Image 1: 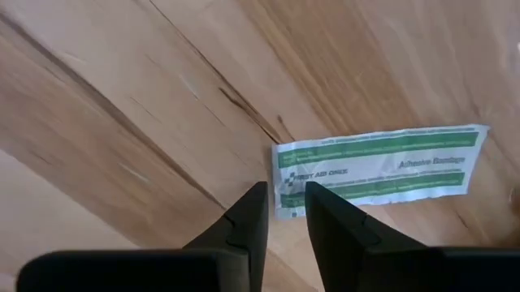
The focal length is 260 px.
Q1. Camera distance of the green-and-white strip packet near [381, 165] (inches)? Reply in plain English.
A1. It's about 5.1 in away.

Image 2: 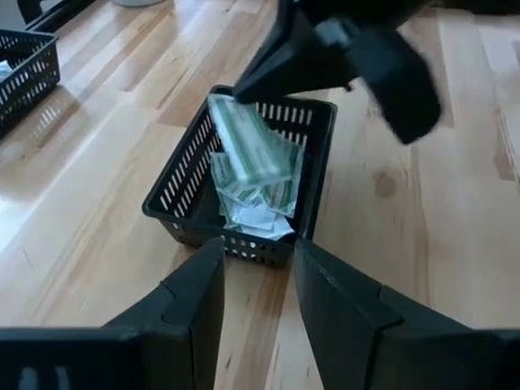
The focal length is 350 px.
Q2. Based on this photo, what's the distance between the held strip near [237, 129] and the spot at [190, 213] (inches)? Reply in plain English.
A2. They're about 3.2 in apart.

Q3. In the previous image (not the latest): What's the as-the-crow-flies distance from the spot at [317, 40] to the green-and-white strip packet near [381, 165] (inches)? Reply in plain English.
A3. About 2.7 in, straight-line.

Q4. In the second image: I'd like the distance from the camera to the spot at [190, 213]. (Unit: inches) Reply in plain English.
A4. About 11.2 in from the camera.

